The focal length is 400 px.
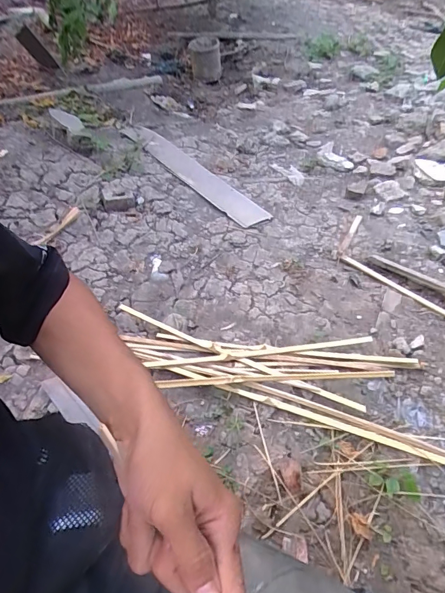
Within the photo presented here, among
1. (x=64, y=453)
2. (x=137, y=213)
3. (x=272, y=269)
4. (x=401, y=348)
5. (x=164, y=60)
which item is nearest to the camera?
(x=64, y=453)

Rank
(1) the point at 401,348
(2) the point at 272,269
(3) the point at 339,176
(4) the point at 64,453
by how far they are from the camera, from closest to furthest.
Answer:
1. (4) the point at 64,453
2. (1) the point at 401,348
3. (2) the point at 272,269
4. (3) the point at 339,176

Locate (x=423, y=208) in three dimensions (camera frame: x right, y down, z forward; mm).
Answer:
(665, -291, 1325)

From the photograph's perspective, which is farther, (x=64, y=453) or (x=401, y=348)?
(x=401, y=348)

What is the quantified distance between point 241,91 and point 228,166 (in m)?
0.732

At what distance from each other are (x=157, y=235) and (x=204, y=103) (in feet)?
3.623

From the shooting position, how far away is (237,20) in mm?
2331

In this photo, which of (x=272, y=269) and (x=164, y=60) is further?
(x=164, y=60)

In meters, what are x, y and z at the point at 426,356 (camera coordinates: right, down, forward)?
(0.493, 0.144, 0.967)

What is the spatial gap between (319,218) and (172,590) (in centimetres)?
119.0

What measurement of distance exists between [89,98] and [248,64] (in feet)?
2.607

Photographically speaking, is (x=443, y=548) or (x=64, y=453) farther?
(x=443, y=548)

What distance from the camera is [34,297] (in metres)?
0.347

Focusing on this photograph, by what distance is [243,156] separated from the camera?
5.030ft

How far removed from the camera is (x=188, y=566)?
25.4cm

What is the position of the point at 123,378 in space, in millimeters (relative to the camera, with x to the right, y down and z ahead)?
(-81, 67, 325)

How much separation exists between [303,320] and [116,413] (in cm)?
78.1

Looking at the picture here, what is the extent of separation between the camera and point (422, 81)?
183.0 centimetres

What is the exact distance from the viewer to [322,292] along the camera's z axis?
3.608 ft

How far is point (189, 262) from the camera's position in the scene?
115.0 centimetres

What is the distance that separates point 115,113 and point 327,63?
3.662 ft

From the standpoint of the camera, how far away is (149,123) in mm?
1716

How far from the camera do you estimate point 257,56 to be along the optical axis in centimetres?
219.5
